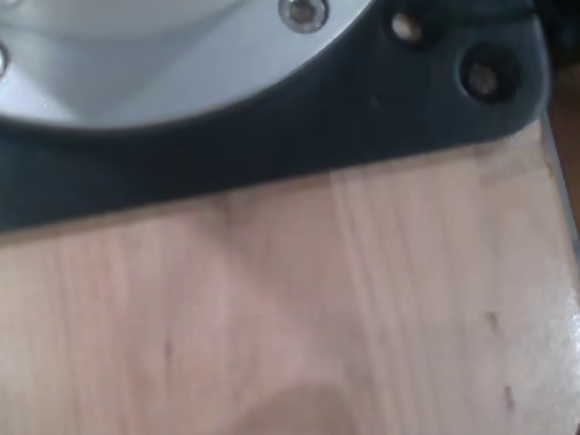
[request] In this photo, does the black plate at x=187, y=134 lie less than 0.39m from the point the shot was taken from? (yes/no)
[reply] Yes
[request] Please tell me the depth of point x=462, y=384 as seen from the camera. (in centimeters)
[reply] It's about 18cm away.
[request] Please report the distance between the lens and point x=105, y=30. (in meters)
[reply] Maybe 0.13m.
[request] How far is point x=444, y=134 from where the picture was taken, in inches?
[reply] Depth: 7in.
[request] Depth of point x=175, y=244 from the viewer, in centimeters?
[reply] It's roughly 18cm from the lens.
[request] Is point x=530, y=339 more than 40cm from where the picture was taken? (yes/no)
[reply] No
